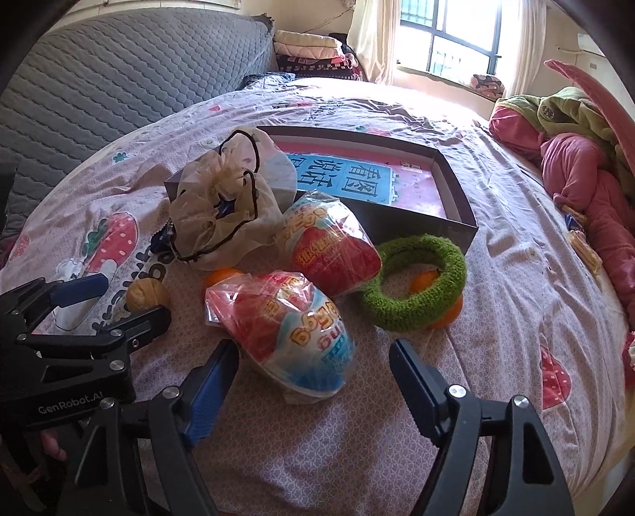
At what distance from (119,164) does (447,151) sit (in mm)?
660

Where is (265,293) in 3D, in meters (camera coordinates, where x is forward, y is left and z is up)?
(0.103, 0.021, -0.006)

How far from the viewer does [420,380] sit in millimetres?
78

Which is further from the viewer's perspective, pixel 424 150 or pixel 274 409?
pixel 424 150

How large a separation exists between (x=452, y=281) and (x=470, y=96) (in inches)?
121.67

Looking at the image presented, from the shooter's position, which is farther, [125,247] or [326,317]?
[125,247]

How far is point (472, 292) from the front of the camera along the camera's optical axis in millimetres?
166

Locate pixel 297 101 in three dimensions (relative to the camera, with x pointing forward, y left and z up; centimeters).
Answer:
(57.4, 5.1, 51.4)

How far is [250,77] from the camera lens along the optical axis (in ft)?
3.26

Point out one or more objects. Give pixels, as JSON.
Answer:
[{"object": "green fuzzy ring", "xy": [417, 282]}]

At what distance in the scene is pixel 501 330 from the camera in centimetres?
14.3

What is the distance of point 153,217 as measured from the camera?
0.22 m

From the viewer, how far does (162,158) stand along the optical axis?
1.037ft

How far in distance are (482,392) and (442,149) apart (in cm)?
47.8

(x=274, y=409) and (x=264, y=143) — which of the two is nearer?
(x=274, y=409)

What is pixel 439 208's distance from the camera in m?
0.23

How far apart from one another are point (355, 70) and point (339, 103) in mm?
1544

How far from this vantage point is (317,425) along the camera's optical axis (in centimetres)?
11.0
